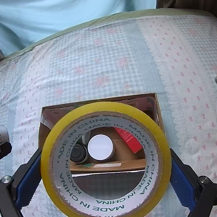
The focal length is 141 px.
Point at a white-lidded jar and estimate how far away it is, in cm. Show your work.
Pixel: (101, 147)
Endpoints: (96, 135), (105, 160)
Apparent span = sqrt((105 - 96)^2 + (160 - 135)^2) = 27 px
True span: about 7.1 cm
Distance from the camera = focal length * true span / apparent span = 141 * 7.1 / 27 = 37.1 cm
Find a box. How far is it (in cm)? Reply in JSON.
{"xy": [158, 110], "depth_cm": 29.9}
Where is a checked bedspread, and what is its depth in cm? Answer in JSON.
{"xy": [127, 57], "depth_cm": 48.8}
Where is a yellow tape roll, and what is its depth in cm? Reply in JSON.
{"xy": [104, 215], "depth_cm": 8.2}
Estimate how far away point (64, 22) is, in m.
0.807
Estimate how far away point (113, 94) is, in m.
0.449
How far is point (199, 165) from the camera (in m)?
0.306
